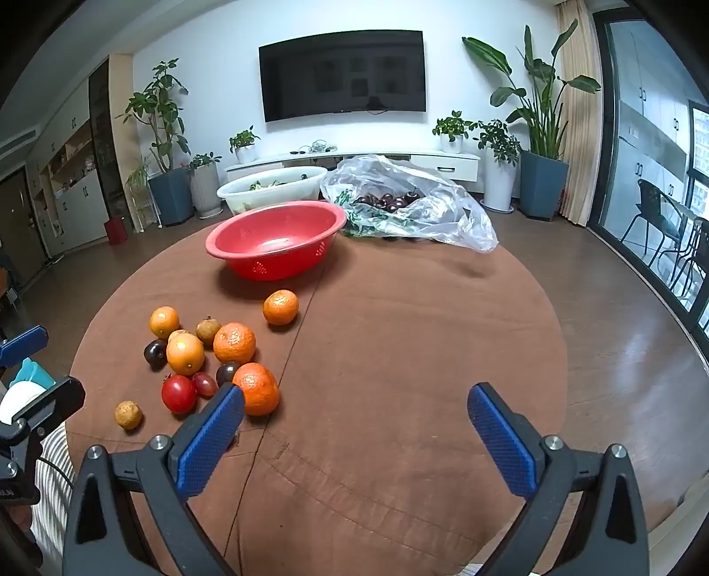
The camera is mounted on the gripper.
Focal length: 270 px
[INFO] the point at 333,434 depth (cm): 17
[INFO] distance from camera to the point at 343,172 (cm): 44
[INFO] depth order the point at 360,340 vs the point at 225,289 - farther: point at 225,289
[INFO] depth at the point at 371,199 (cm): 44
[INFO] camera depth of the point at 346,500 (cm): 13
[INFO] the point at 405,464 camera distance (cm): 15
